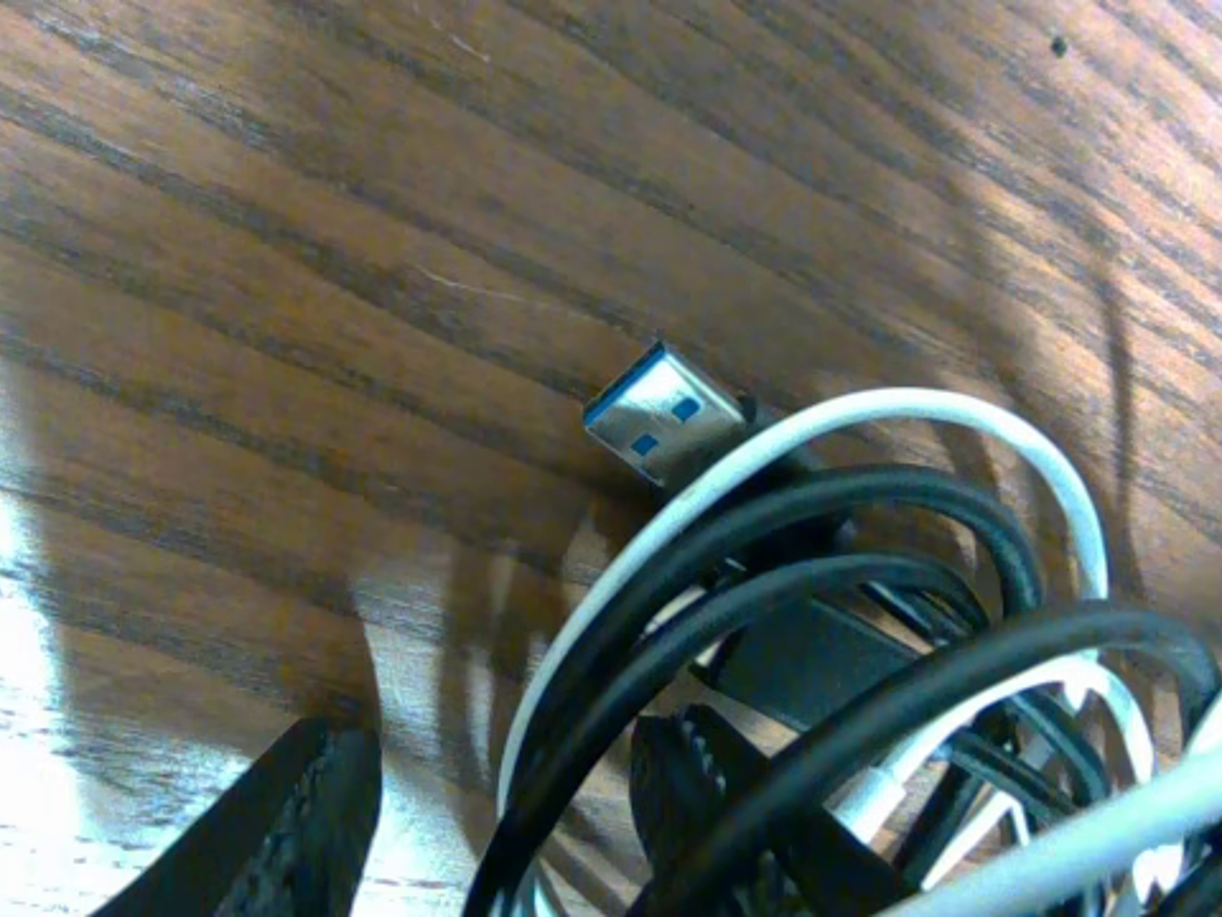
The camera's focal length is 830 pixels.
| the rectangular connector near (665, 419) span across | 14 mm. |
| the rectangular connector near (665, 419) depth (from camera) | 91 mm. |
